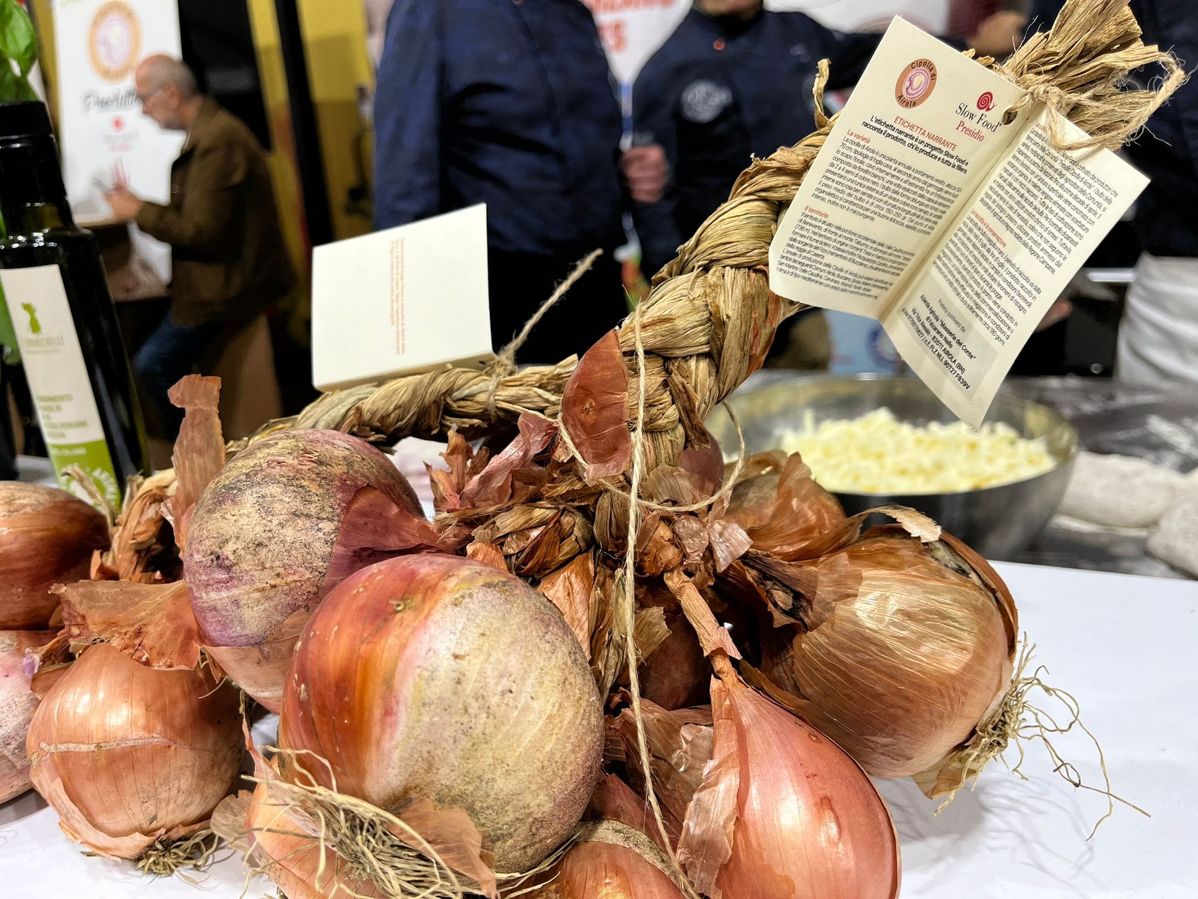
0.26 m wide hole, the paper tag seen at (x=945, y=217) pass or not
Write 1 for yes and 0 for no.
1
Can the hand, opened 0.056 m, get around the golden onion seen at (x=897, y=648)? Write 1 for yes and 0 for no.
0
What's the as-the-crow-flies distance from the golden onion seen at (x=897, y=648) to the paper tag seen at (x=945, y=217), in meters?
0.139 m
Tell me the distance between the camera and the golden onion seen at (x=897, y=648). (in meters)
0.291 m
